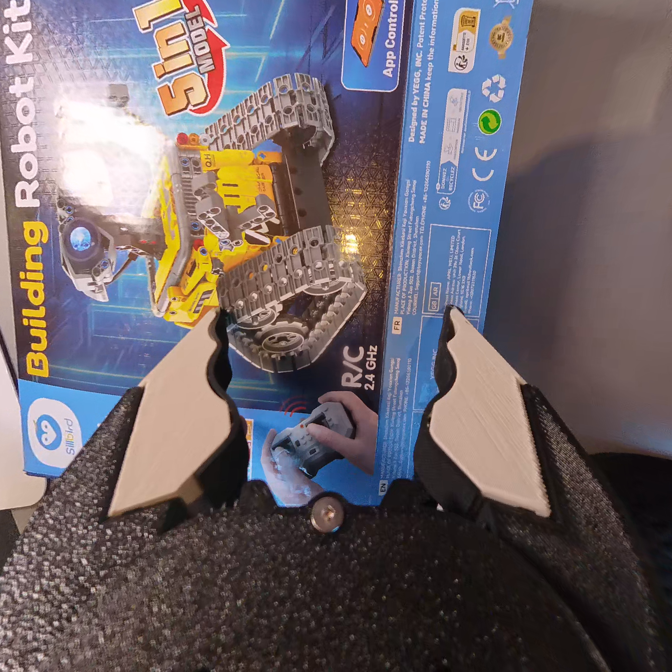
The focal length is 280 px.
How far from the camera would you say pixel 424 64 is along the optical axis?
0.430ft

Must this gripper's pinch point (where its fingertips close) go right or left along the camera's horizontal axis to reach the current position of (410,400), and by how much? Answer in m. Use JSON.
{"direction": "right", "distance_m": 0.039}

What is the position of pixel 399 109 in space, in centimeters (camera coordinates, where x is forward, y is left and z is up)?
(13.3, -3.0, 10.7)

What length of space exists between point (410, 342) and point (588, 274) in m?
0.15

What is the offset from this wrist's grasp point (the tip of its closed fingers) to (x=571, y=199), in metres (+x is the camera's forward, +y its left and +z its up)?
(0.032, -0.154, 0.075)

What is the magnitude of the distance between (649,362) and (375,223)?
215 mm

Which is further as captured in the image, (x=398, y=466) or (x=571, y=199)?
(x=571, y=199)

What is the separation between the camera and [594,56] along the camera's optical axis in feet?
0.57

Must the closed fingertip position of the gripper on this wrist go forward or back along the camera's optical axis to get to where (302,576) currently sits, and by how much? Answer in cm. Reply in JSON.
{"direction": "back", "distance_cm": 10.8}

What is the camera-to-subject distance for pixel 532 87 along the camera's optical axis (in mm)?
178

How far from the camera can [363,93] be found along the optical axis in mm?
132

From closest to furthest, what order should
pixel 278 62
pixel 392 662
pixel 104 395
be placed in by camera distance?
1. pixel 392 662
2. pixel 278 62
3. pixel 104 395

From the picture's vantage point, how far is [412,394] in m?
0.15

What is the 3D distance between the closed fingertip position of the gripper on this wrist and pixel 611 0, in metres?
0.25

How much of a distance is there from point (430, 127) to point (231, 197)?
10.2cm

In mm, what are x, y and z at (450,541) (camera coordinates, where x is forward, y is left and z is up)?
(49, -20, -35)

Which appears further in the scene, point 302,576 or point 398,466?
point 398,466

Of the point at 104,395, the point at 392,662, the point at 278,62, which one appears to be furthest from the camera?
the point at 104,395

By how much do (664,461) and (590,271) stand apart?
0.14 meters

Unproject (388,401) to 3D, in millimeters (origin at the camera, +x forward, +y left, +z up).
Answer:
(147, -27, -34)

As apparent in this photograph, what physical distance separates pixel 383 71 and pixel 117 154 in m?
0.14

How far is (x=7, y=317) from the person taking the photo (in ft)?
0.79

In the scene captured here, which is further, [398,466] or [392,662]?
[398,466]

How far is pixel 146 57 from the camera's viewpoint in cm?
13.6

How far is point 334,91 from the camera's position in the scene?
0.431 feet

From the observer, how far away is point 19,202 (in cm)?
15.4

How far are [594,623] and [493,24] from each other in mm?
207
